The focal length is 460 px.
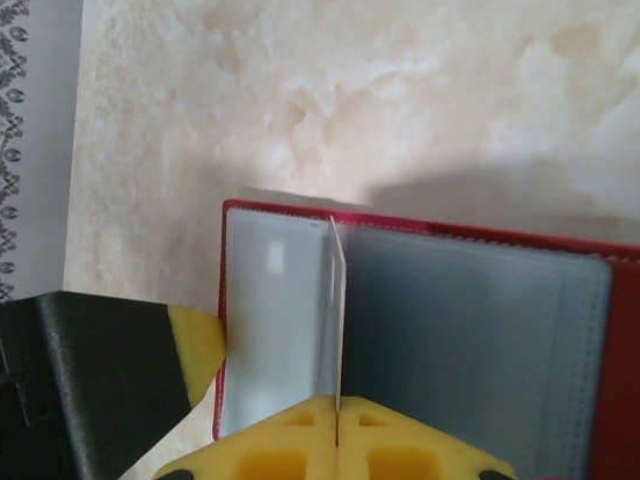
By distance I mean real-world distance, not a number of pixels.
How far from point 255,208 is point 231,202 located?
0.78 inches

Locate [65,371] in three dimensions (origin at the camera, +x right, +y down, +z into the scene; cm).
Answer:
(-7.1, 3.7, 12.8)

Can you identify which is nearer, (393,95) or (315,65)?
(393,95)

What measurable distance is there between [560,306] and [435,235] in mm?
40

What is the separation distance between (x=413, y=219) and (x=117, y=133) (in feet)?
0.929

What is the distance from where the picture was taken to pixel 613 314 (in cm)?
7.6

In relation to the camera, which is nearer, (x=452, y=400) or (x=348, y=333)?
(x=452, y=400)

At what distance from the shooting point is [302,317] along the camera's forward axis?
0.142 m

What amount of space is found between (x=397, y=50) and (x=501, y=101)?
0.039 m

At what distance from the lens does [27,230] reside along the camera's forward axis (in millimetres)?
493

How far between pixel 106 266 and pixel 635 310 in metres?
0.348

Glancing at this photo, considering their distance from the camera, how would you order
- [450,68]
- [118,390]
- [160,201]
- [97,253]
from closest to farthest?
[450,68] → [118,390] → [160,201] → [97,253]

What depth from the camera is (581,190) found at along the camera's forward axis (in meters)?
0.090

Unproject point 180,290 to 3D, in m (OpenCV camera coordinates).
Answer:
(-0.073, 0.026, 0.241)

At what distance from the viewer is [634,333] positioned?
74mm

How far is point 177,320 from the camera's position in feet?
0.501

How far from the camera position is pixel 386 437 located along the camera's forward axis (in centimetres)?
7.2

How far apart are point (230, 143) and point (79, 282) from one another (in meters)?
0.287

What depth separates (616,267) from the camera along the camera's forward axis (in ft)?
0.255

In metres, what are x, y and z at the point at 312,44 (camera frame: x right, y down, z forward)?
(-0.003, -0.068, 0.160)

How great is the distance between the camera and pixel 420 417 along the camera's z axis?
107mm

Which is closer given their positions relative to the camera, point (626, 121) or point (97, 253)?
point (626, 121)

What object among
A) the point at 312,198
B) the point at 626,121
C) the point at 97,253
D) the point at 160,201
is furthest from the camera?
the point at 97,253
